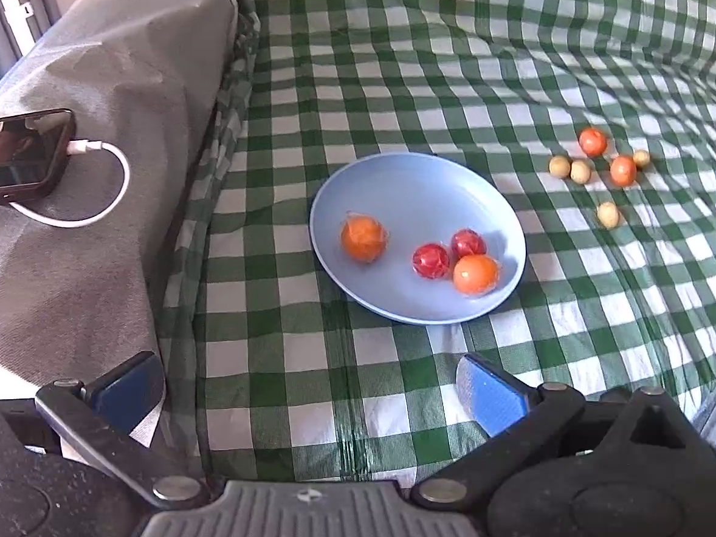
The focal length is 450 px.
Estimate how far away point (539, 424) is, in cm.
7.6
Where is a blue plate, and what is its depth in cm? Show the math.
Position in the image: (422, 197)
Opposite edges: (313, 204), (521, 273)
Apparent size = √((521 − 313)² + (273 − 204)²) = 219 px
Real size ≈ 19.7 cm
Distance from the camera = focal length × real size / apparent size = 450 × 19.7 / 219 = 40.5 cm
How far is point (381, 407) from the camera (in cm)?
31.9
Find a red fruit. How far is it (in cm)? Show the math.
Position in the image: (432, 262)
Opposite edges: (412, 261), (449, 261)
Apparent size = 449 − 412 = 37 px
Real size ≈ 3.2 cm
Distance from the camera = focal length × real size / apparent size = 450 × 3.2 / 37 = 38.9 cm
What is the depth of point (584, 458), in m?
0.061
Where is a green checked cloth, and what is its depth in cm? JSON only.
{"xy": [469, 2], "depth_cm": 62.0}
